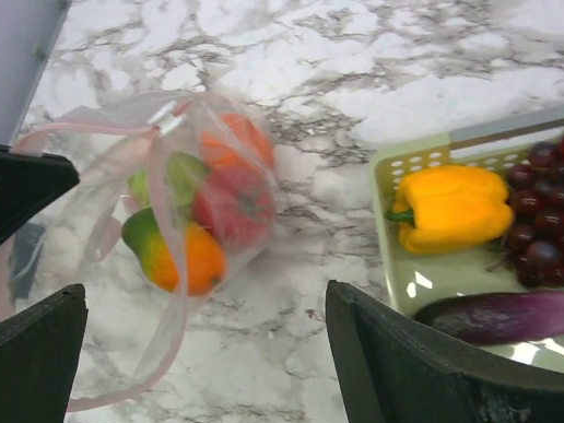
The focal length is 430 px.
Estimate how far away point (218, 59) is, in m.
0.55
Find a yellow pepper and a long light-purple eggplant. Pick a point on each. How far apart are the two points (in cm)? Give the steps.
Yellow pepper: at (450, 208), depth: about 33.0 cm
Long light-purple eggplant: at (494, 318), depth: about 32.3 cm
Difference in the image plane: about 9.0 cm
Depth difference = 33.0 - 32.3 = 0.7 cm
Straight-line distance = sqrt(difference in the image plane^2 + depth difference^2) = sqrt(9.0^2 + 0.7^2) = 9.0 cm
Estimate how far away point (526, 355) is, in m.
0.34
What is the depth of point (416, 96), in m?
0.43
